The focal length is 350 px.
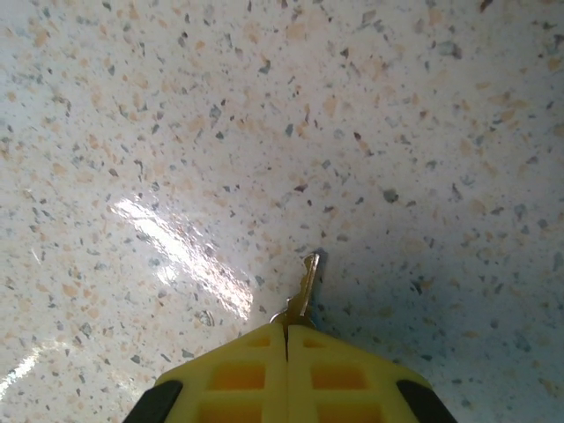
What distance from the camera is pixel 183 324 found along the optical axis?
10.2 centimetres

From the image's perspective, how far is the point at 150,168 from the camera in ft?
0.321

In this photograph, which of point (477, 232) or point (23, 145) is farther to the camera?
point (23, 145)

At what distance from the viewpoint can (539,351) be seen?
0.280 ft

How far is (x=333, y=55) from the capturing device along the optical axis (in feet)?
0.280

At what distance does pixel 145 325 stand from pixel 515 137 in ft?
0.368

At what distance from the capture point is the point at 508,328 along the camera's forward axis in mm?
86

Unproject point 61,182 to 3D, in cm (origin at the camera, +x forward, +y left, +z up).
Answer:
(10.4, 6.7, 1.0)

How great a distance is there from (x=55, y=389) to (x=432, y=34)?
0.154m

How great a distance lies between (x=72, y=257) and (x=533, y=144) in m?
0.130

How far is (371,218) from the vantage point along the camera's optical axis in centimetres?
8.9

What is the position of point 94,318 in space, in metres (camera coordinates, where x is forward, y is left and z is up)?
(0.108, 0.059, -0.033)

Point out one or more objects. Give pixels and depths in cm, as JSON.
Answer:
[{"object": "small brass key", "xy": [306, 280], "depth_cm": 9.4}]

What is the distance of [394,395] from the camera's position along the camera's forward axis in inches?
2.30

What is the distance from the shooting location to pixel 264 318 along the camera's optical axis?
9.7 centimetres

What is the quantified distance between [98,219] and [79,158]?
0.019 m
